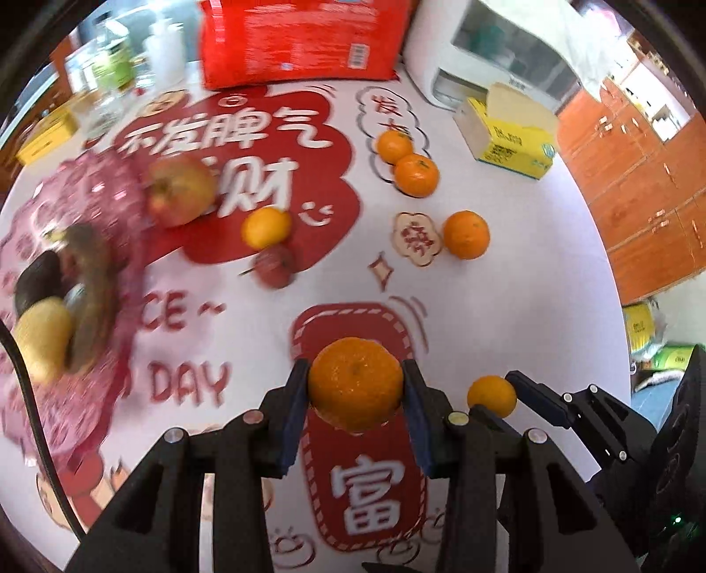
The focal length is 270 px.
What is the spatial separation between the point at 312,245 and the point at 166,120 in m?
0.29

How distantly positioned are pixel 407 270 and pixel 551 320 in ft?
0.62

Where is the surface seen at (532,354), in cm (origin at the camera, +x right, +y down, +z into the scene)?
(18.7, 5.7, 23.1)

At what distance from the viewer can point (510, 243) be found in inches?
10.46

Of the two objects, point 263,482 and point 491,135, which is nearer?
point 263,482

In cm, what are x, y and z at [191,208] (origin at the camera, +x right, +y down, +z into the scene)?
(-12.5, -7.1, 17.6)

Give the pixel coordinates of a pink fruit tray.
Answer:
(66, 281)

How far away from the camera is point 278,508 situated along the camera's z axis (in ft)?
0.50

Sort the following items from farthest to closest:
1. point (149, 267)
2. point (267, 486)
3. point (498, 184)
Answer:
point (498, 184) > point (149, 267) > point (267, 486)

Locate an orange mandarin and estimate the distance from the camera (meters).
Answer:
(356,383), 0.098 meters

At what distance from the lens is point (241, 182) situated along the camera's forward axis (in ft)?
0.74

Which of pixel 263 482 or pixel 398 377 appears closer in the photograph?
pixel 398 377

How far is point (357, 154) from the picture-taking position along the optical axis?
25.9cm

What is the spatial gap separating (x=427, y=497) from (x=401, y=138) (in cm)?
33.3

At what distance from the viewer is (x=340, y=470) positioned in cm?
17.1

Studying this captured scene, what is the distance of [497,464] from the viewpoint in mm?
63

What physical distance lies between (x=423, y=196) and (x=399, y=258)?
7.4cm

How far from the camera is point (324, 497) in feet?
0.53

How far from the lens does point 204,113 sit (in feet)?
0.81
